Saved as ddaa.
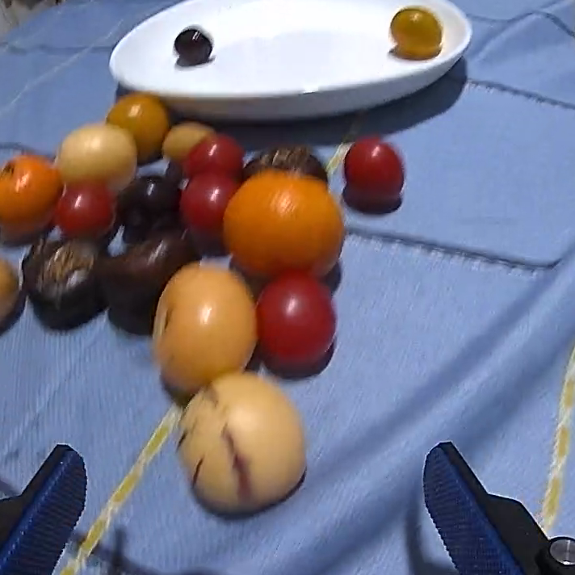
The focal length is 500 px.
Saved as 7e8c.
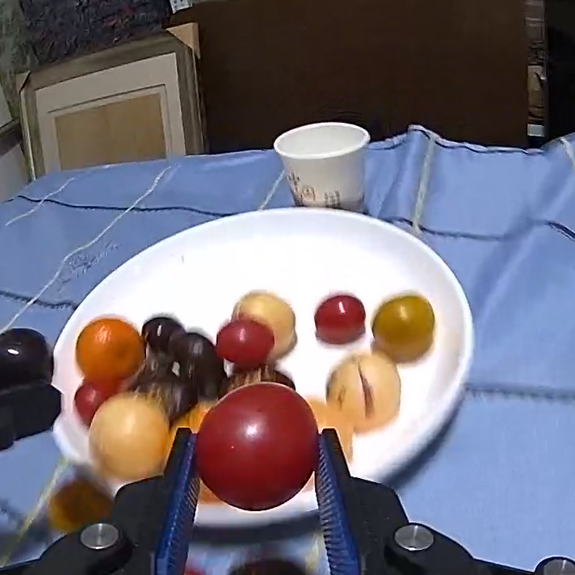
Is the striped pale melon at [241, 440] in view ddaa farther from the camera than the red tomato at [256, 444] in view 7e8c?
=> Yes
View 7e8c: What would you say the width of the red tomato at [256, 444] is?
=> 2.8 centimetres
